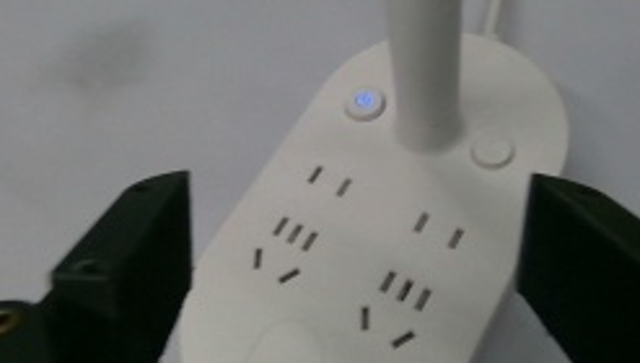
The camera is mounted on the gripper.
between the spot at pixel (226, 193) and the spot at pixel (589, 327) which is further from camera spot at pixel (226, 193)
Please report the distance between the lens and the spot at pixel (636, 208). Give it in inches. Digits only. 8.5
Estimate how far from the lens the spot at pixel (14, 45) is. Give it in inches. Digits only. 13.1
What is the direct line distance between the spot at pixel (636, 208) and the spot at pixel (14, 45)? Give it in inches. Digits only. 13.4
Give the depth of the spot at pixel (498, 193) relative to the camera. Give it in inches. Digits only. 7.8
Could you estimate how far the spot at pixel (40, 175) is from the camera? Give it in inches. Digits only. 11.0
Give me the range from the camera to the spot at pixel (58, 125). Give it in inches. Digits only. 11.6
